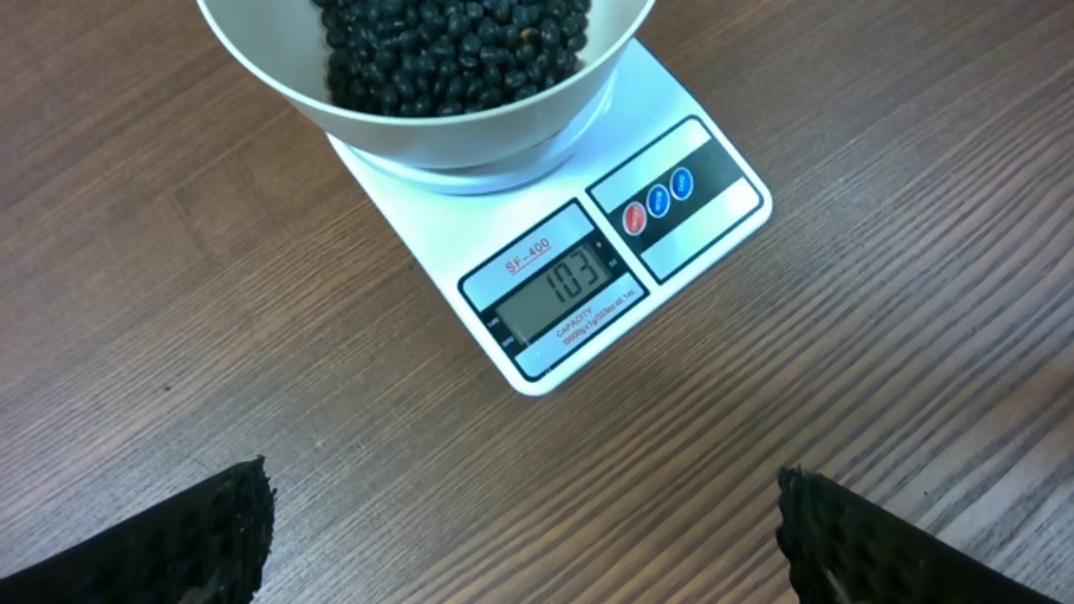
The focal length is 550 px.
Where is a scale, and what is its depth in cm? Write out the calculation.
Location: (561, 235)
Edge pixels: (429, 274), (680, 85)
Size in pixels = sqrt((680 - 429)^2 + (274 - 85)^2) = 314 px
Actual size ≈ 15.0 cm
Depth = focal length * actual size / size in pixels = 550 * 15.0 / 314 = 26.3 cm
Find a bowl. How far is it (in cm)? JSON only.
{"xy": [271, 31], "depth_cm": 21.5}
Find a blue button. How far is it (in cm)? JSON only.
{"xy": [683, 177], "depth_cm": 25.5}
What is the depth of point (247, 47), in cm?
18.3
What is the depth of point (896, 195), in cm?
27.8
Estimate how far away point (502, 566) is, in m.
0.23
